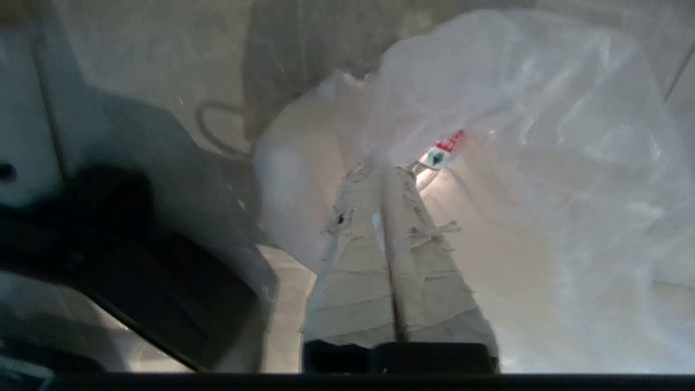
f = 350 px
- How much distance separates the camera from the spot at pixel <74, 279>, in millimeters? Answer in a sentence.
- The camera sees the spot at pixel <74, 279> at a depth of 318mm.
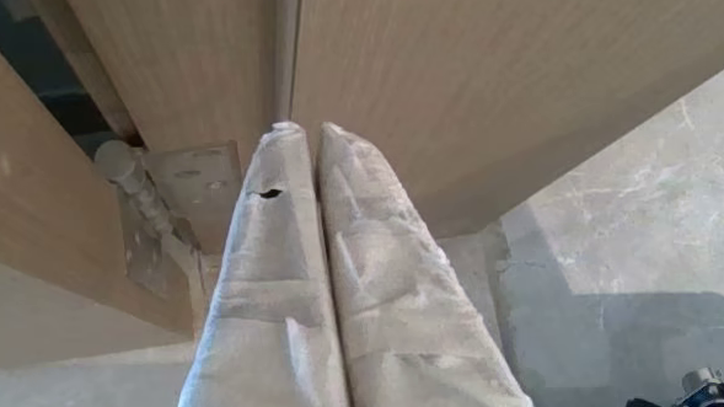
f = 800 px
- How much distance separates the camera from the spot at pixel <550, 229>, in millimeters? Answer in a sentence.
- The camera sees the spot at pixel <550, 229> at a depth of 730mm.
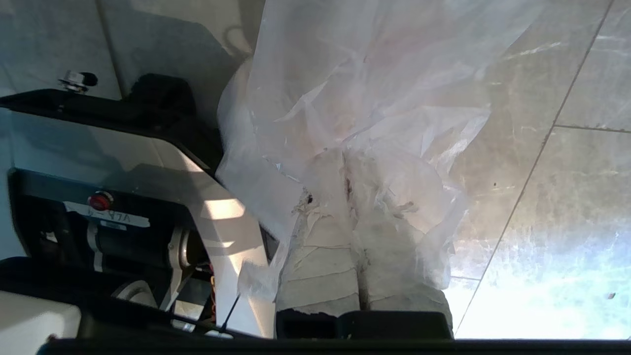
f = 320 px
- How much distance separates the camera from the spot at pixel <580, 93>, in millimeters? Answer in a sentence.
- The camera sees the spot at pixel <580, 93> at a depth of 526mm.
